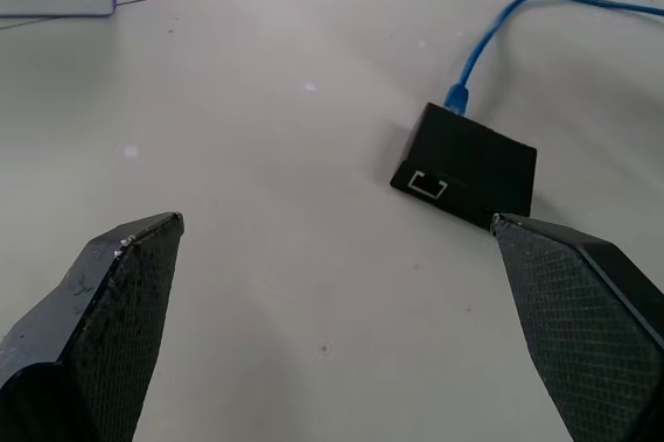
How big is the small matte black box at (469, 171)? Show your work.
Physical size ≈ 5.7 cm
Opposite edges: (408, 143), (531, 199)
Apparent size = √((531 − 408)² + (199 − 143)²) = 135 px
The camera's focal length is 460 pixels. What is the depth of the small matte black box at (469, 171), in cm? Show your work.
Depth = focal length × physical size ÷ apparent size = 460 × 5.7 ÷ 135 = 19.4 cm
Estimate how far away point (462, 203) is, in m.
0.20
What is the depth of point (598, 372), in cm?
6.6
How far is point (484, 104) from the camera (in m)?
0.26
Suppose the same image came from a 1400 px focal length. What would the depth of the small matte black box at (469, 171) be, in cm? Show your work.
Depth = focal length × physical size ÷ apparent size = 1400 × 5.7 ÷ 135 = 59.1 cm
